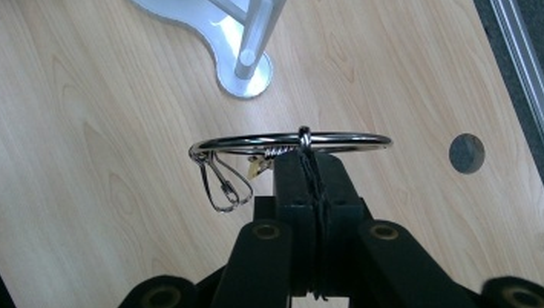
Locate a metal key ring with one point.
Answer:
(288, 141)

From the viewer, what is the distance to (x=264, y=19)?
6.23 inches

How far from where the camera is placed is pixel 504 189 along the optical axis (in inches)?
16.20

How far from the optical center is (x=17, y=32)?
1.055ft

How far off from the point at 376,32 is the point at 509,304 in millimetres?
378

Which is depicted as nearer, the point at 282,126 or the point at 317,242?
the point at 317,242

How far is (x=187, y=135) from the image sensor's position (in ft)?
1.139

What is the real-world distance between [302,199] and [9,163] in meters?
0.350

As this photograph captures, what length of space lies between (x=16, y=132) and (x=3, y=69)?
0.200ft

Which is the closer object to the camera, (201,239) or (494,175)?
(201,239)

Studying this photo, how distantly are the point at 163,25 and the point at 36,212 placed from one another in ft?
0.732

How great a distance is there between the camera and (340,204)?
0.260 ft

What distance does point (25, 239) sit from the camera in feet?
1.049

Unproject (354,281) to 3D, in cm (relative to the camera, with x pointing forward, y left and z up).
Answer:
(7.5, -1.9, -2.9)

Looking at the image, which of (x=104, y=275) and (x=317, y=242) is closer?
(x=317, y=242)

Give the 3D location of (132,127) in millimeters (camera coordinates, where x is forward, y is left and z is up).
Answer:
(338, 141, 26)

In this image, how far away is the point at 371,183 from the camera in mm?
381

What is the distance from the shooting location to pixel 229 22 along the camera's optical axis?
34.9cm
